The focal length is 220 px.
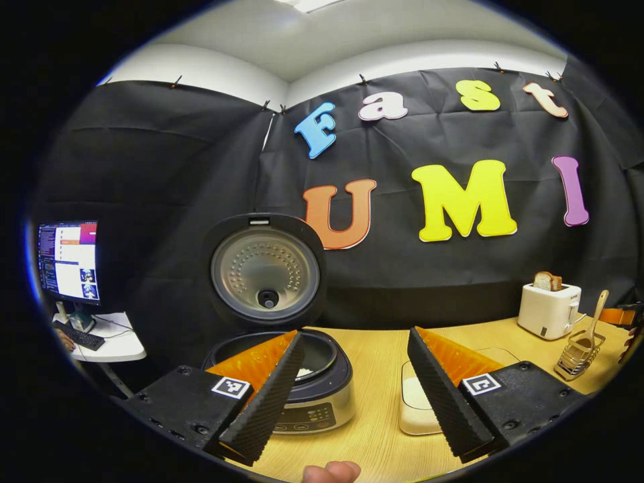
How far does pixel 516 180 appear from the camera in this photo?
451mm

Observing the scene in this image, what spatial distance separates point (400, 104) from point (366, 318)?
1035 mm

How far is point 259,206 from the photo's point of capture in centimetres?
103.0

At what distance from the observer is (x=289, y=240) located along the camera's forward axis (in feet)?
1.162

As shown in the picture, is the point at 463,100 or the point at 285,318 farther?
the point at 463,100

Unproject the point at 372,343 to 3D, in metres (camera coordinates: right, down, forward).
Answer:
(0.146, 0.365, 0.582)

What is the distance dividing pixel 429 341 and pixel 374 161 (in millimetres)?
815

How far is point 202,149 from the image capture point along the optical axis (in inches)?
32.39

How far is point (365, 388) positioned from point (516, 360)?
368mm

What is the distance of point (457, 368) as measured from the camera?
0.071 meters

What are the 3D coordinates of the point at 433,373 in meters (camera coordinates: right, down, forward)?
(0.052, 0.076, 0.076)

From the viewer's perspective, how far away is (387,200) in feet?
2.402

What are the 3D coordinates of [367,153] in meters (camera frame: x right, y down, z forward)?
(0.175, -0.414, 0.800)

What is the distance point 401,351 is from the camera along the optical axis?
48.9 cm

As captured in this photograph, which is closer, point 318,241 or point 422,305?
point 318,241

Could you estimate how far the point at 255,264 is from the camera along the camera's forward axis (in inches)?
14.39

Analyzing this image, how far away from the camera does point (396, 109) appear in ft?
2.388

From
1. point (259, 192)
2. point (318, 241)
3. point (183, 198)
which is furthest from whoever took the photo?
point (259, 192)

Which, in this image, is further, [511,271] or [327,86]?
[327,86]

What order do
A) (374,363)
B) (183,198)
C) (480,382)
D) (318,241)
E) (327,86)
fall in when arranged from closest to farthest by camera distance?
(480,382) < (318,241) < (374,363) < (183,198) < (327,86)

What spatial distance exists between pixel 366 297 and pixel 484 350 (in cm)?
45.7

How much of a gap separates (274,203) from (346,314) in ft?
2.167

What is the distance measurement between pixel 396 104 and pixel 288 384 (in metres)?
1.069
